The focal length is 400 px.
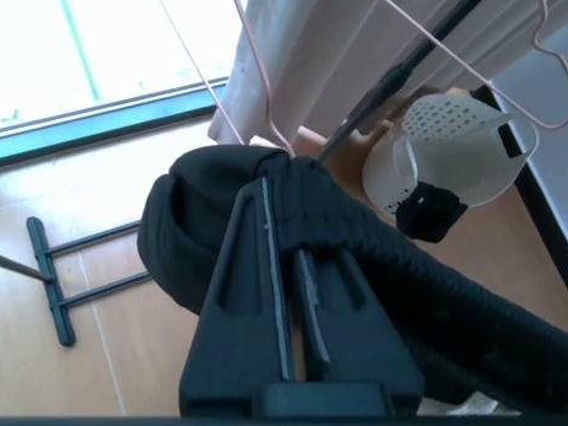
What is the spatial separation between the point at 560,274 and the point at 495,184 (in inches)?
21.67

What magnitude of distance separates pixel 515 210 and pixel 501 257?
0.22 m

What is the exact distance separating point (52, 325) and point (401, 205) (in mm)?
1103

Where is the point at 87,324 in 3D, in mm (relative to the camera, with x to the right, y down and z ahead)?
(-564, 321, 1103)

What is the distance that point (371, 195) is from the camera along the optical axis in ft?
4.71

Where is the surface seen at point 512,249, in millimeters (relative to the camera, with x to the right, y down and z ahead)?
(859, 140, 1609)

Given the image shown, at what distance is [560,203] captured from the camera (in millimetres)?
1674

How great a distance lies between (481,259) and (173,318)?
3.707 feet

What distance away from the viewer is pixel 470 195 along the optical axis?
141.8cm

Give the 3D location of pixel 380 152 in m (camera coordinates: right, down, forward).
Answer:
(0.316, -0.200, 1.372)

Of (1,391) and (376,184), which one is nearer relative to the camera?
(1,391)

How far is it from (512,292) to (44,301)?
1.58 metres

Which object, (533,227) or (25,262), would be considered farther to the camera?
(533,227)

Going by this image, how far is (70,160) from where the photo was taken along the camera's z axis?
1.20 metres

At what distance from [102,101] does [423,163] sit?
1065mm

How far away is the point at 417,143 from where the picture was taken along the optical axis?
1.33 meters

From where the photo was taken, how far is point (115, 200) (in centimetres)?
120.4

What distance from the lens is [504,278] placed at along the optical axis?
5.112 ft

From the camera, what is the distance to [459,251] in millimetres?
1544

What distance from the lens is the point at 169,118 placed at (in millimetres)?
1284

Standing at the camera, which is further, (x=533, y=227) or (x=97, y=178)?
(x=533, y=227)
